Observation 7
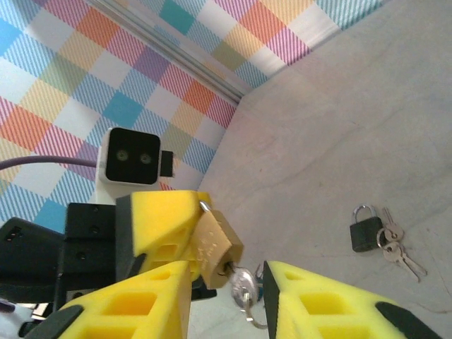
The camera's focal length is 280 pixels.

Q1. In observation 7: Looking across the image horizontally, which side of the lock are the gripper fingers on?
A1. Left

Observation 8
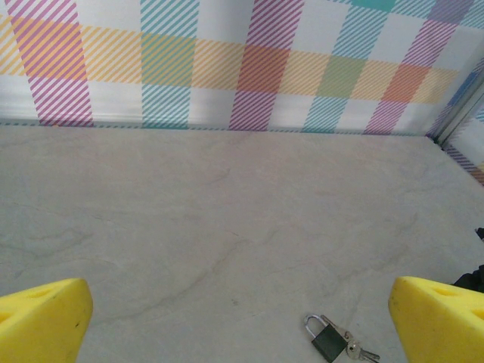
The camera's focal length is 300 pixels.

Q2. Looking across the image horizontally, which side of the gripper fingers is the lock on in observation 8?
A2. Right

